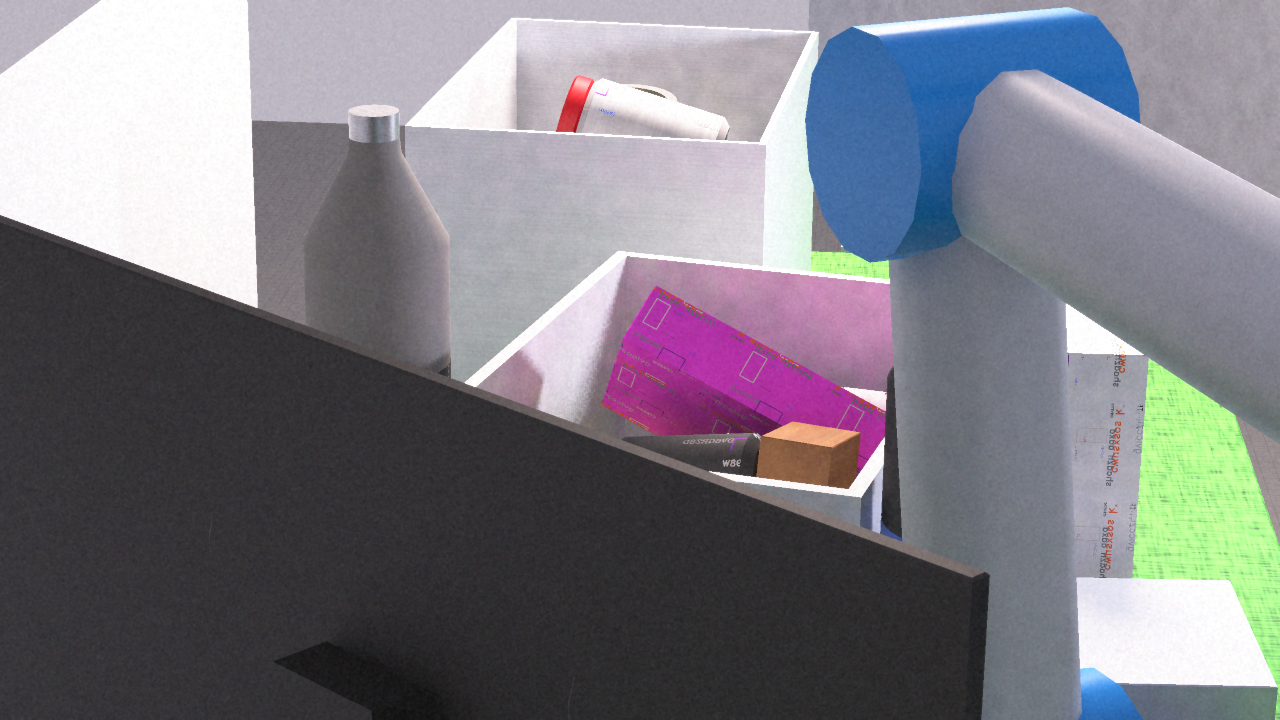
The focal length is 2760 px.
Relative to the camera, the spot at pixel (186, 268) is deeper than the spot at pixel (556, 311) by 0.53 metres.
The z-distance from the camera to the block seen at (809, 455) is 1.54 metres.
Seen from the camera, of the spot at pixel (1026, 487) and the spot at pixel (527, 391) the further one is the spot at pixel (527, 391).
